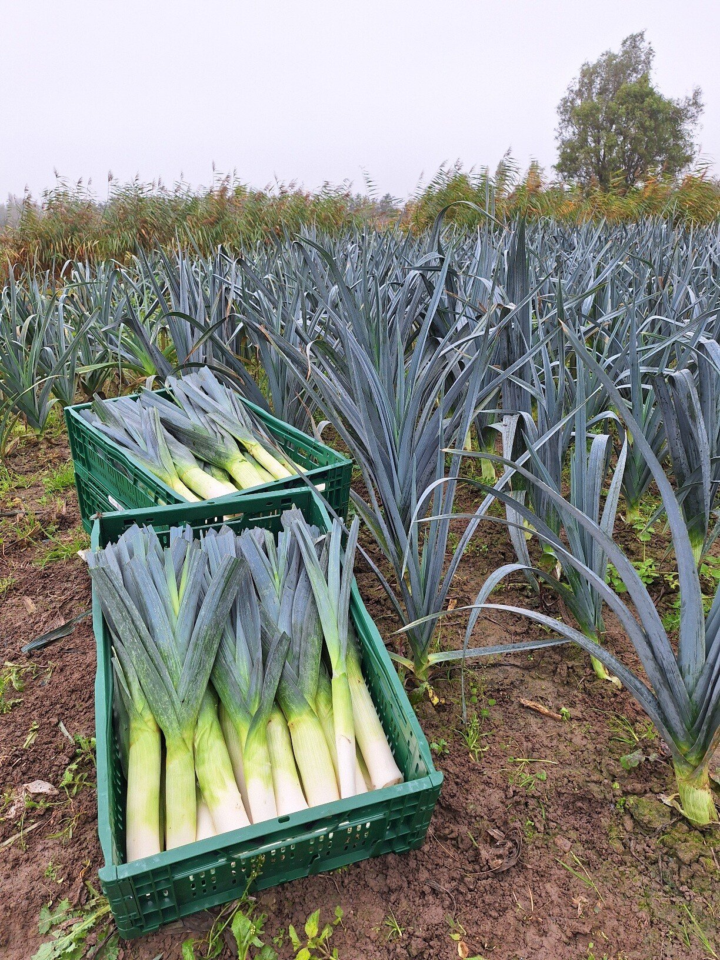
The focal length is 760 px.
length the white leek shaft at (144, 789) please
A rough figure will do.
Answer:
186 millimetres
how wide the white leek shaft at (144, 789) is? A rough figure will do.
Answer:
39 millimetres
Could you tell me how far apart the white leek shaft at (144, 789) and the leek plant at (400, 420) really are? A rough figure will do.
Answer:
765 millimetres
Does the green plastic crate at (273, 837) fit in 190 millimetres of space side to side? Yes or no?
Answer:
no
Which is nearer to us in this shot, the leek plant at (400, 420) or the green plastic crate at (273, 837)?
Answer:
the green plastic crate
